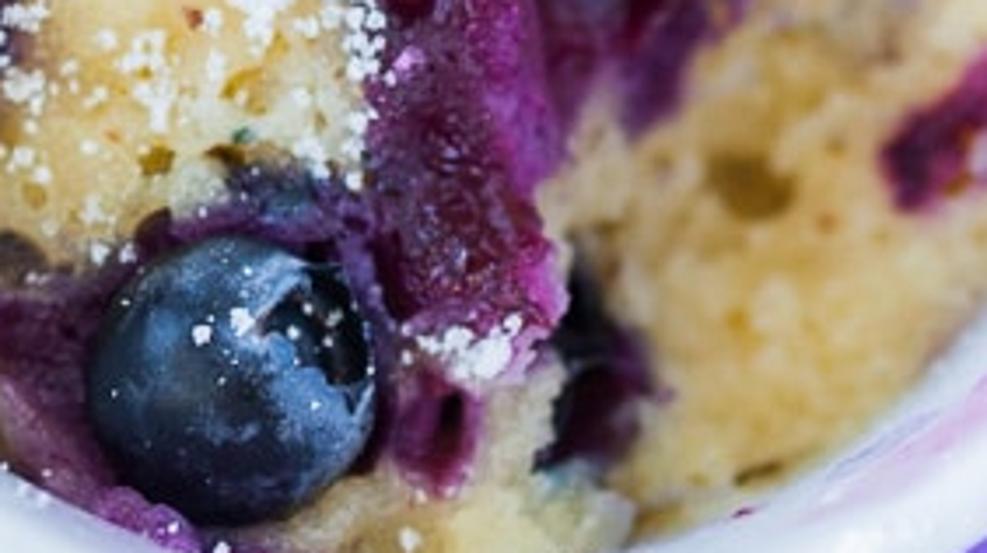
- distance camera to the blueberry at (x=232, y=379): 0.248 meters
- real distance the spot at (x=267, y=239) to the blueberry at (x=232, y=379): 0.010 meters
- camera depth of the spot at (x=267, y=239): 0.256 meters
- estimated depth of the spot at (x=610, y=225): 0.282 meters
